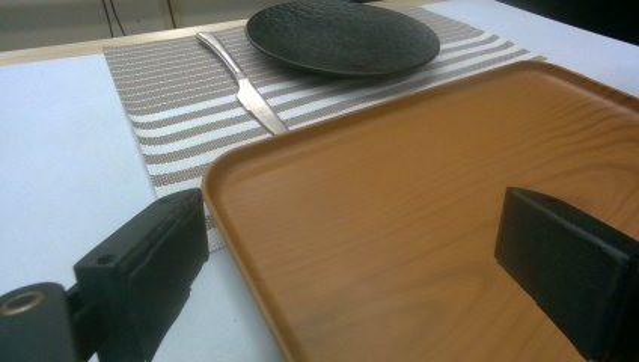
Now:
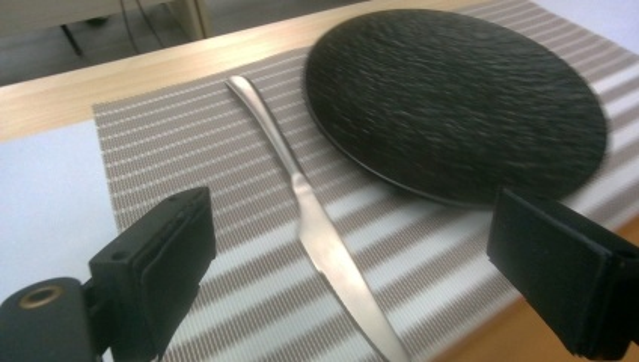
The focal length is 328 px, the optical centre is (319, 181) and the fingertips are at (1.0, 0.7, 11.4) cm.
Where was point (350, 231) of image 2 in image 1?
[271, 97]
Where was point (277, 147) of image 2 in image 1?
[227, 63]
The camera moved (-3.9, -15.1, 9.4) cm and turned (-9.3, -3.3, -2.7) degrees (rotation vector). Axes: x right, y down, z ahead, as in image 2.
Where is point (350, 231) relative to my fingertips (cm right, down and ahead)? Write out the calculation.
In image 1: (271, 97)
Lens distortion: small
Without the rotation = (271, 97) rotated by (9.3, 3.3, 2.7) degrees = (293, 36)
Disparity in y = 36 - 231 = -195 px
Pixels from centre = 36 - 181 = -145 px
Depth = (focal length × move down - pixels from centre × move ahead) / disparity = (328 × (-15.1) - (-145) × 9.4) / (-195) = (-4952.8 - (-1363)) / (-195) = -3589.8 / (-195) = 18.4 cm
Right of the camera = (x - centre x) × depth / focal length = (350 - 319) × 18.4 / 328 = 1.7 cm
Down from the camera = (y - centre y) × depth / focal length = (231 - 181) × 18.4 / 328 = 2.8 cm
Offset = (right, down, depth) - fingertips = (1.7, 2.8, 18.4) - (1.0, 0.7, 11.4) = (0.7, 2.1, 7.0) cm
Between the fingers? no
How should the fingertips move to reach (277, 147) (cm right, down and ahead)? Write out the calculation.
In image 1: (227, 63)
Lens distortion: small
Without the rotation = (227, 63) rotated by (9.3, 3.3, 2.7) degrees = (248, -3)
Disparity in y = -3 - 147 = -150 px
Pixels from centre = -3 - 181 = -184 px
Depth = (focal length × move down - pixels from centre × move ahead) / disparity = (328 × (-15.1) - (-184) × 9.4) / (-150) = (-4952.8 - (-1729.6)) / (-150) = -3223.2 / (-150) = 21.5 cm
Right of the camera = (x - centre x) × depth / focal length = (277 - 319) × 21.5 / 328 = -2.8 cm
Down from the camera = (y - centre y) × depth / focal length = (147 - 181) × 21.5 / 328 = -2.2 cm
Offset = (right, down, depth) - fingertips = (-2.8, -2.2, 21.5) - (1.0, 0.7, 11.4) = (-3.8, -2.9, 10.1) cm
Between the fingers? no
